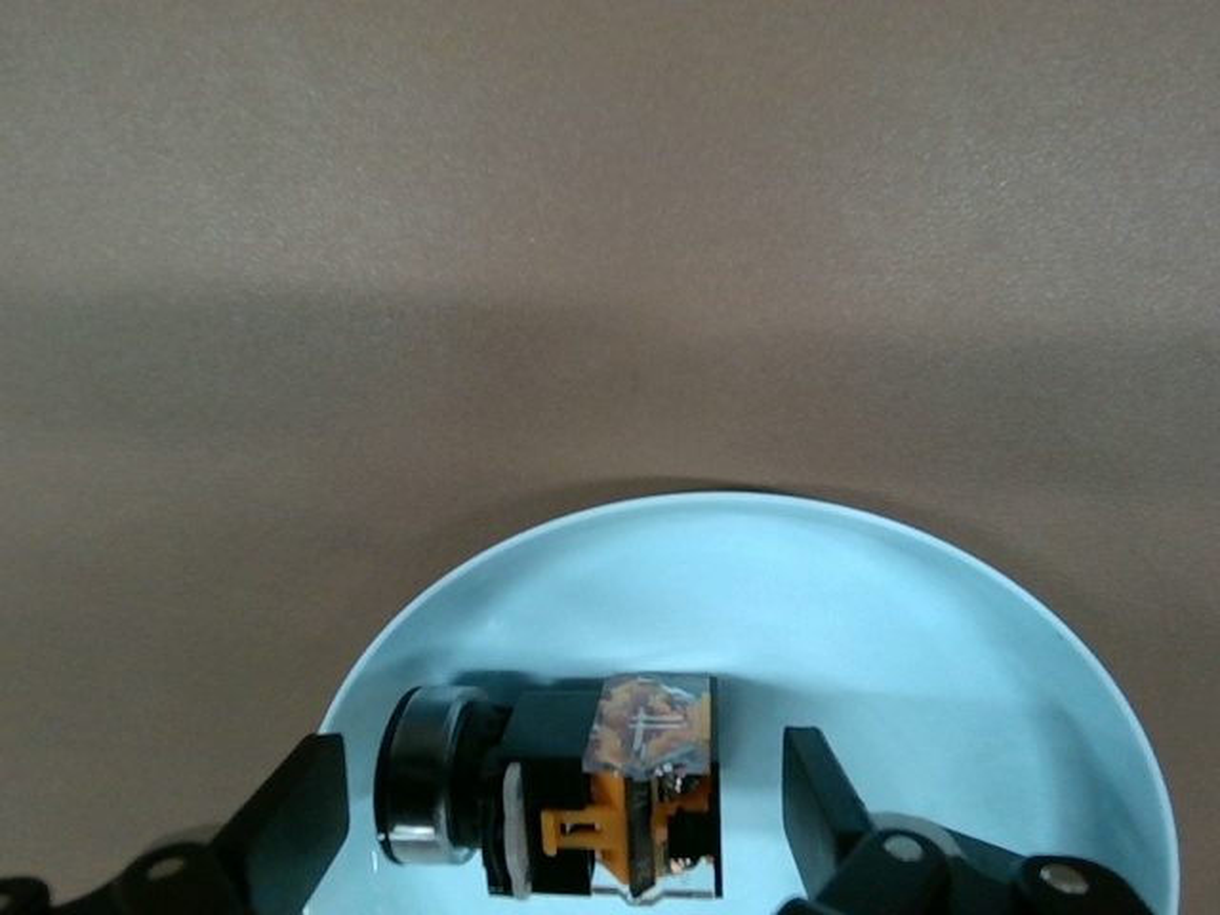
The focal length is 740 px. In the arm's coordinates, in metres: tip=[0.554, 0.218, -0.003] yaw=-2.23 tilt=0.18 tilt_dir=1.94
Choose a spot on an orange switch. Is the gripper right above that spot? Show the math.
Orange switch: pixel (599, 786)
Going straight down, the gripper lands at: (569, 745)
Gap right in the image ~ 0.010 m
Gap up in the image ~ 0.010 m, ignoring height (the point only appears below the landing spot because of the viewpoint)
Image right, in the arm's axes = (cos(yaw), sin(yaw)) = (cos(-2.23), sin(-2.23)) = (-0.612, -0.790)
Image up, in the arm's axes = (-sin(yaw), cos(yaw)) = (0.790, -0.612)
Move = gap right * image right + gap up * image up = 0.010 * (-0.612, -0.790) + 0.010 * (0.790, -0.612) = (0.002, -0.014) m
Target = tip + move = (0.554, 0.218) + (0.002, -0.014) = (0.556, 0.204) m
Distance to move = sqrt(0.002**2 + (-0.014)**2) = 0.014 m
Lined up (within 0.02 m)? 0.014 < 0.02, so yes
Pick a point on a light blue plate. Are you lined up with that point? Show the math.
Light blue plate: pixel (915, 631)
Going straight down, the gripper lands at: (569, 745)
Gap right in the image ~ 0.075 m
Gap up in the image ~ 0.026 m
Image right, in the arm's axes = (cos(yaw), sin(yaw)) = (cos(-2.23), sin(-2.23)) = (-0.612, -0.790)
Image up, in the arm's axes = (-sin(yaw), cos(yaw)) = (0.790, -0.612)
Move = gap right * image right + gap up * image up = 0.075 * (-0.612, -0.790) + 0.026 * (0.790, -0.612) = (-0.025, -0.075) m
Target = tip + move = (0.554, 0.218) + (-0.025, -0.075) = (0.529, 0.143) m
Distance to move = sqrt((-0.025)**2 + (-0.075)**2) = 0.079 m
Lined up (within 0.02 m)? 0.079 >= 0.02, so no
